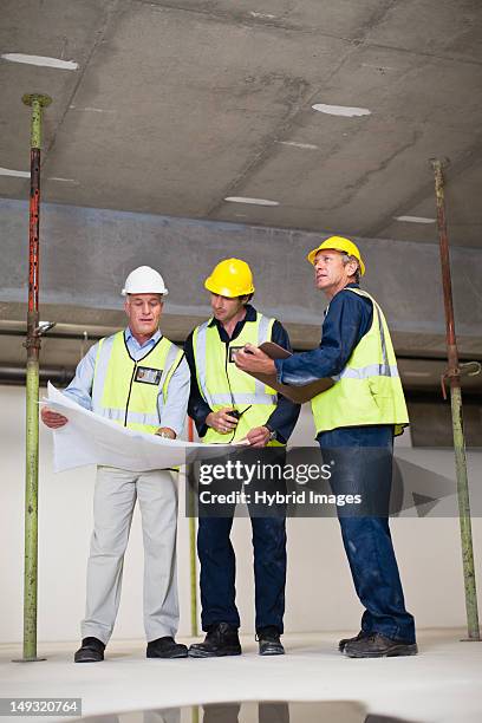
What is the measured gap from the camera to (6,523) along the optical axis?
7.25 m

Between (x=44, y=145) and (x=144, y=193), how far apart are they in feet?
2.64

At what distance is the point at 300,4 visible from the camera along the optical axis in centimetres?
386

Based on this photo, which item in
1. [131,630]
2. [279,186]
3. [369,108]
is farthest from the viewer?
[131,630]

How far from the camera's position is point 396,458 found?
27.6 feet

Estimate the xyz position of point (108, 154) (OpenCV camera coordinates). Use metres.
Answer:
(-0.75, -1.17, 5.19)

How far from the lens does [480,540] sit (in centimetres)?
854

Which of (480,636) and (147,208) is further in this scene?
(147,208)

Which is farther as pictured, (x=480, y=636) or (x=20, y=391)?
(x=20, y=391)

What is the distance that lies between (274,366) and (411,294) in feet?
9.85

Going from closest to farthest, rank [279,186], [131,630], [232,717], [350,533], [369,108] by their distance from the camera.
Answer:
[232,717] < [350,533] < [369,108] < [279,186] < [131,630]

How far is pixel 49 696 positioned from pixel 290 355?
1.80 meters

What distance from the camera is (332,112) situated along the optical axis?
4.81m

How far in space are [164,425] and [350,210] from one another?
2.57 metres

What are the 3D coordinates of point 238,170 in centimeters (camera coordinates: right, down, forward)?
(-2, -113, 545)

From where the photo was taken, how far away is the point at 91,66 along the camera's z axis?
14.1 feet

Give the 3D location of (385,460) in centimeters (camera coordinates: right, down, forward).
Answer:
(60, 41, 384)

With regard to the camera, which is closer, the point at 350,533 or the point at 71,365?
the point at 350,533

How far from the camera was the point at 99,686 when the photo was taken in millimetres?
2844

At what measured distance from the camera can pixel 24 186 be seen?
5598 millimetres

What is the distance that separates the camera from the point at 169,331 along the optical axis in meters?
6.64

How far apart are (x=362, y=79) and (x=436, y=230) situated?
2163mm

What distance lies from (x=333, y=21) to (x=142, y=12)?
0.83 meters
